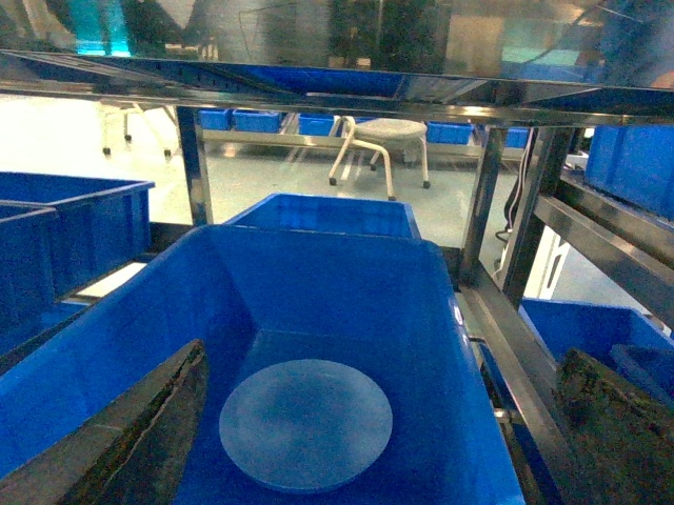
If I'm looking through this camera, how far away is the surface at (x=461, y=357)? 34.0 centimeters
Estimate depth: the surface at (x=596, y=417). 8.6 centimeters
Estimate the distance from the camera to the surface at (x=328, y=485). 39.4 centimeters
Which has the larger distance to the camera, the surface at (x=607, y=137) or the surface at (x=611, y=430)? the surface at (x=607, y=137)
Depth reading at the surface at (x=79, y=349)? 34.2 centimeters
